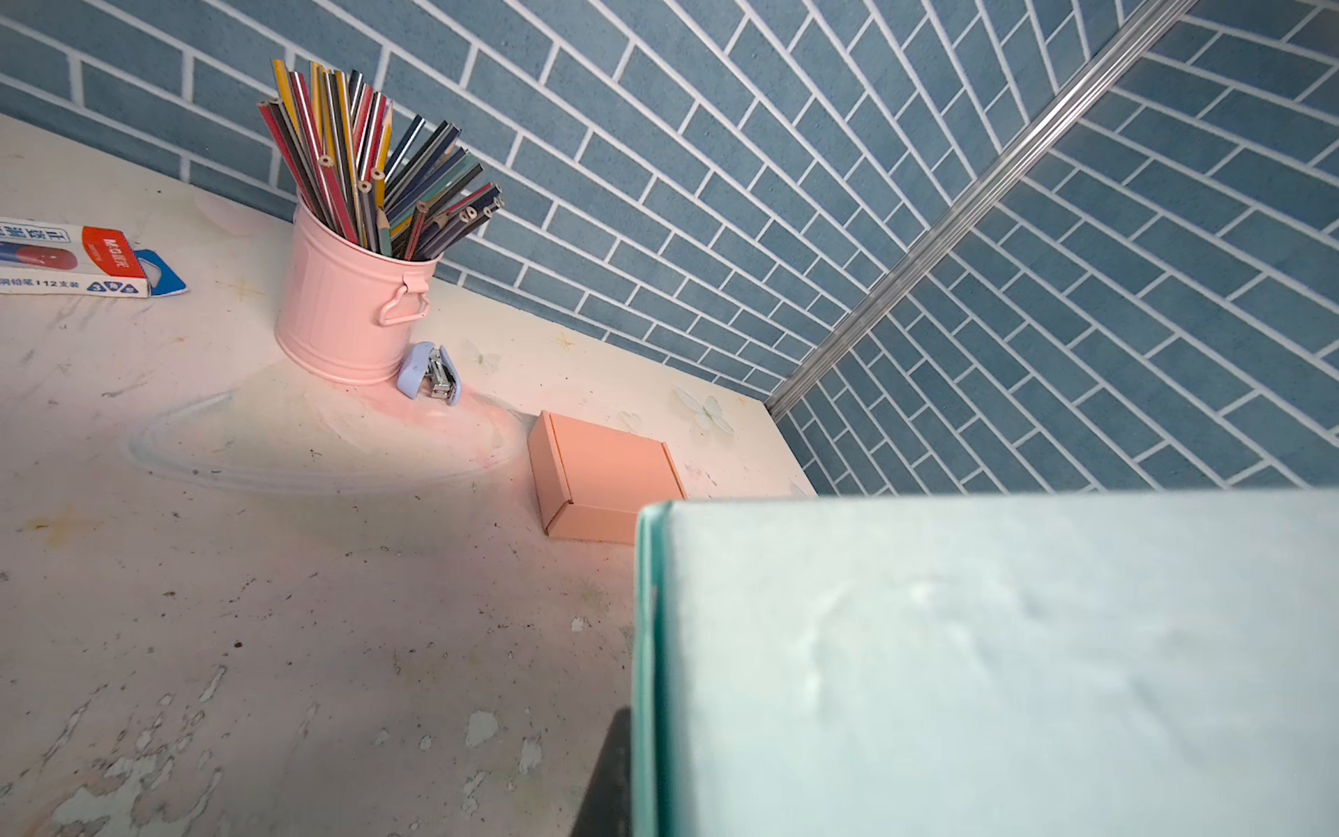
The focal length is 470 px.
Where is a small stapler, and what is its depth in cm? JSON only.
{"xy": [429, 364], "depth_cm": 42.6}
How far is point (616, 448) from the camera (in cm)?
47.6
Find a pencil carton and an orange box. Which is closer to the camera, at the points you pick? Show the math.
Pencil carton: pixel (100, 251), depth ≈ 31.5 cm
Orange box: pixel (607, 472), depth ≈ 44.3 cm
Comparison: 31.5 < 44.3
Answer: pencil carton
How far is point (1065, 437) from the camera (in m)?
0.64
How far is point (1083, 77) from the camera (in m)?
0.66
